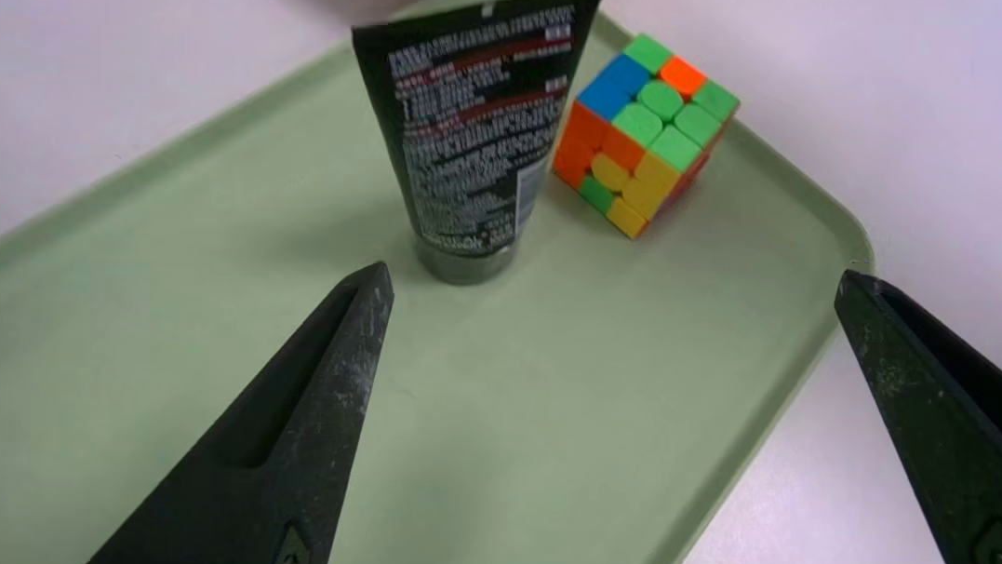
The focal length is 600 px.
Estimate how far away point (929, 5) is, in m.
0.426
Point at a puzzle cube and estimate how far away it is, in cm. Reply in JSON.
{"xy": [651, 113], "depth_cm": 25.2}
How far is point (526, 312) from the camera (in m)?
0.265
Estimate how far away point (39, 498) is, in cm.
20.1
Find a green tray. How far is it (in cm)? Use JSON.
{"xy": [589, 381], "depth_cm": 25.8}
